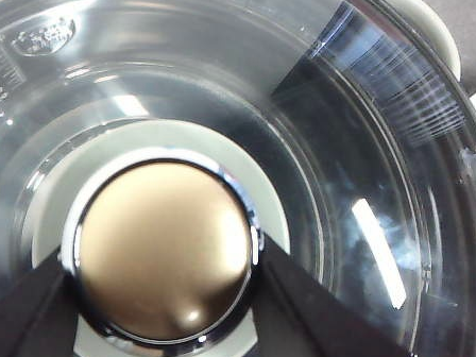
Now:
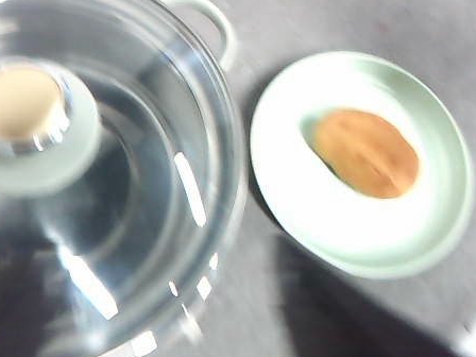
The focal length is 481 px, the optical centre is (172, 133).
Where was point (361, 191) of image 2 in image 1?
out of view
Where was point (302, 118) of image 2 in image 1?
out of view
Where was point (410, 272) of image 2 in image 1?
out of view
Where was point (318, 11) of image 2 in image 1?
out of view
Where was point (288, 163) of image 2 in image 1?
hidden
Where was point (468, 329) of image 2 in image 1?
out of view
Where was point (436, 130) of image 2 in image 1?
out of view
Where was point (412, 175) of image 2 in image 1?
out of view
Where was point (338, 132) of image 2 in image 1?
out of view
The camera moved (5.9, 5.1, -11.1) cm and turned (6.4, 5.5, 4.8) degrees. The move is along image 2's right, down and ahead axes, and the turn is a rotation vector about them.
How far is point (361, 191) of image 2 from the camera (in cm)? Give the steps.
In image 1: out of view, so can't triangulate
Estimated depth: about 43.1 cm
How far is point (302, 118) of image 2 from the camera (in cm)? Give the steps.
In image 1: out of view, so can't triangulate
Estimated depth: about 46.0 cm
